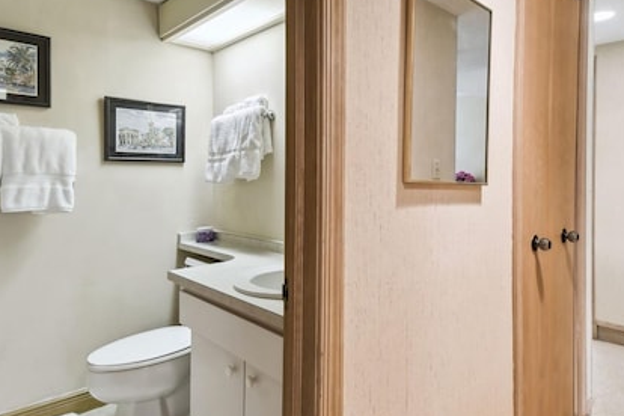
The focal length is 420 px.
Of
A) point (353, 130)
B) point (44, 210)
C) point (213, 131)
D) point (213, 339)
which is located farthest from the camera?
point (213, 131)

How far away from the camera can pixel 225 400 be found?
5.39 feet

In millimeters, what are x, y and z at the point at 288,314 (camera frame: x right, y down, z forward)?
(-47, 235, 976)

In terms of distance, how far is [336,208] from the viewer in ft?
2.95

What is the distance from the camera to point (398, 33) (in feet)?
3.30

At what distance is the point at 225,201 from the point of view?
113 inches

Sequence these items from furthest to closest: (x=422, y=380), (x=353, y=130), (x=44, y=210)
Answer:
(x=44, y=210) > (x=422, y=380) > (x=353, y=130)

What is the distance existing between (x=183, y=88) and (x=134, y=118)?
0.37m

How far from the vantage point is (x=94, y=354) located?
6.93 ft

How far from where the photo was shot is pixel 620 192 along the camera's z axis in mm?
2931

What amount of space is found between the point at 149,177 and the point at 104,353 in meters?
1.05

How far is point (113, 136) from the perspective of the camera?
8.32ft

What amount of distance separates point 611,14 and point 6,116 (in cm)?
342

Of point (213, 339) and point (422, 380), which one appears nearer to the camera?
point (422, 380)

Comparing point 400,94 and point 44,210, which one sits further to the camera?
point 44,210

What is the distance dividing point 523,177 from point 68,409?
257 centimetres

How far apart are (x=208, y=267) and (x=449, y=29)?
1441mm

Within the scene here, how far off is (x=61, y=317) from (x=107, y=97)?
1.23 m

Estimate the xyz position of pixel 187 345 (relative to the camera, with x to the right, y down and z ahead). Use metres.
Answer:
(-0.58, 0.65, 2.16)

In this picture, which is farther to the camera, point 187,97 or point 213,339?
point 187,97

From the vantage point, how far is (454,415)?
125 cm

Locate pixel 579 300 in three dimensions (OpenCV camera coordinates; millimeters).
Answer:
(1278, 439, 1917)

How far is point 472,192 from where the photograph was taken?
4.17 ft
